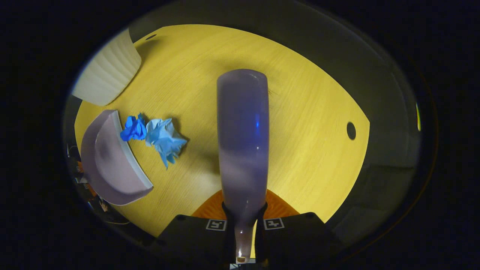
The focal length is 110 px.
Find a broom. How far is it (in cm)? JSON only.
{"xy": [243, 142], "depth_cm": 7.9}
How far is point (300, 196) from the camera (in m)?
0.21
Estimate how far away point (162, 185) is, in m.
0.17
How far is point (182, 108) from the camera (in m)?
0.17
